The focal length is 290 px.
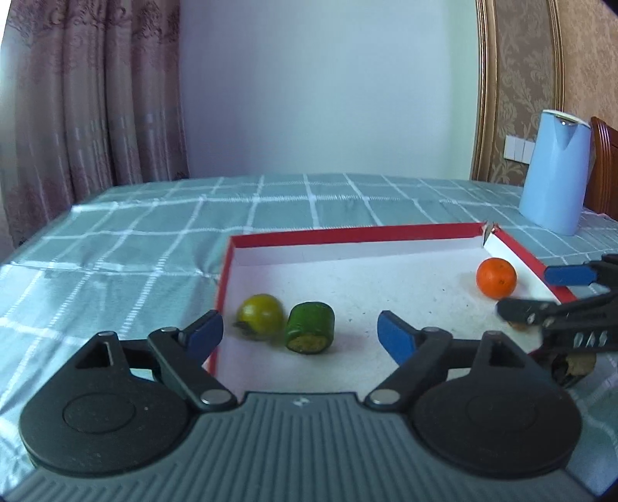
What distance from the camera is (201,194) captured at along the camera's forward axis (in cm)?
49.6

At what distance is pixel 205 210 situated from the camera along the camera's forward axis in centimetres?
43.0

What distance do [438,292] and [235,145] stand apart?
1.115 m

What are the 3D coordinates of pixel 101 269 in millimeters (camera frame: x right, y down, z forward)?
(-235, 29, 277)

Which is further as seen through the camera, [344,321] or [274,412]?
[344,321]

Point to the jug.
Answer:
(554, 174)

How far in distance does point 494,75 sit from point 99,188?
1.384 meters

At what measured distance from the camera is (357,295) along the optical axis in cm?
25.0

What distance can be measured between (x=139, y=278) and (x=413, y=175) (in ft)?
3.484

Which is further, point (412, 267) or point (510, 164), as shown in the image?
point (510, 164)

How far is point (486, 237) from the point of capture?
12.63 inches

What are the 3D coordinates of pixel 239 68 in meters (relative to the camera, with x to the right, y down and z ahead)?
(-0.257, -0.727, 1.008)

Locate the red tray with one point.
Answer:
(518, 241)

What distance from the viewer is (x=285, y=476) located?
38mm

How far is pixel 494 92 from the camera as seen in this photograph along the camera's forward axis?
0.746 m

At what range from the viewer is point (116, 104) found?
73.7 cm

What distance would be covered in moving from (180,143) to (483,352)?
1362 millimetres

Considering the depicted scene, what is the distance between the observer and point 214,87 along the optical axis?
1.062 m

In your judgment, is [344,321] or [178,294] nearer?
[344,321]
